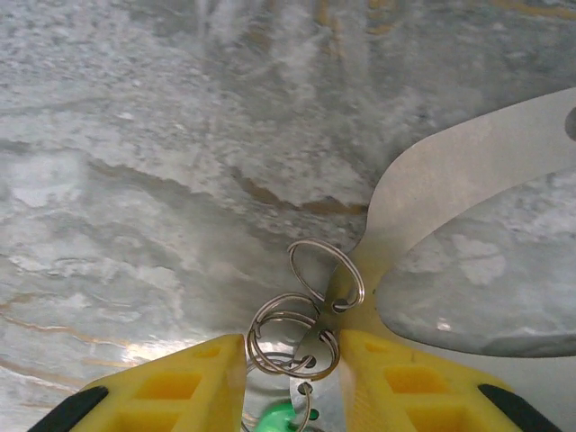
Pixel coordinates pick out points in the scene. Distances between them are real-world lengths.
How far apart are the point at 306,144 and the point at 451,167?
38 mm

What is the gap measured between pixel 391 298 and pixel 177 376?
6.0 cm

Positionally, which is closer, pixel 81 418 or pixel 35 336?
pixel 81 418

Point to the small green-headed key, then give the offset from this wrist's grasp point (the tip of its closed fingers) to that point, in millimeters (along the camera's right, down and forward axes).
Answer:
[274,418], offset (-6, 28, 16)

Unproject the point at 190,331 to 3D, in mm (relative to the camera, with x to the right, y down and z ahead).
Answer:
(-30, 35, 107)

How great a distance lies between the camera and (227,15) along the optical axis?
0.089 meters

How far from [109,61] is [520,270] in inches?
4.94

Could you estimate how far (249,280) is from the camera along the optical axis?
0.336ft

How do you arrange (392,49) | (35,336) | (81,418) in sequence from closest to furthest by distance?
(81,418), (392,49), (35,336)

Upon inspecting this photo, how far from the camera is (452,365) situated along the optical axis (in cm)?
7.0

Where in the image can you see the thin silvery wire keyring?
[315, 306]

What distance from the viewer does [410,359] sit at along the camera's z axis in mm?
73

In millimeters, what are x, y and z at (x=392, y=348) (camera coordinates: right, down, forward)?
(23, 30, 78)

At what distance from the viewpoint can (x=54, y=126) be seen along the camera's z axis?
0.320ft

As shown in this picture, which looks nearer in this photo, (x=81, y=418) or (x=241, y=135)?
(x=81, y=418)

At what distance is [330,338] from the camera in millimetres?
101

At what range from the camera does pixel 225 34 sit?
9.0 cm

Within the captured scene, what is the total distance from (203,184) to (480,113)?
7.5 cm

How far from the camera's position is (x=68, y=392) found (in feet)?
0.376
